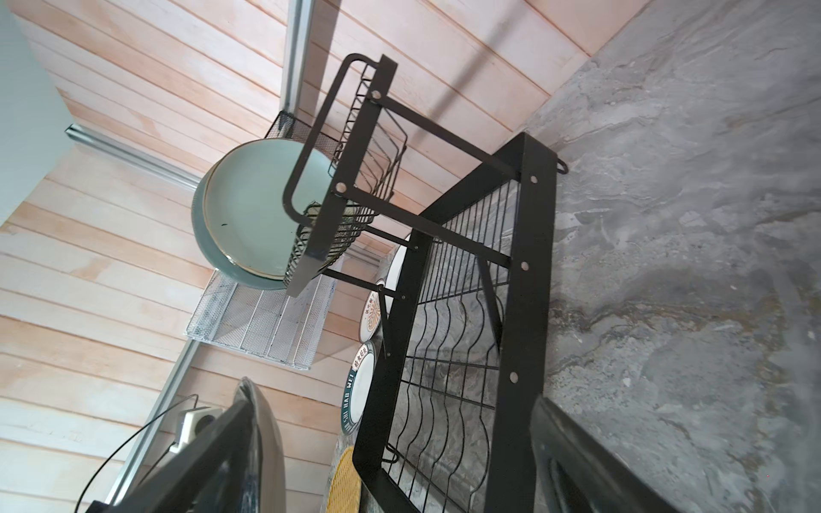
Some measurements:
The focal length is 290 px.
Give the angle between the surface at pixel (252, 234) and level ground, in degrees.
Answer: 83°.
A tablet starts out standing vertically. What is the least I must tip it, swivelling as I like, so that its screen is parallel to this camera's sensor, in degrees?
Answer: 21°.
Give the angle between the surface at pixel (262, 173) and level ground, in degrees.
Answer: 73°.
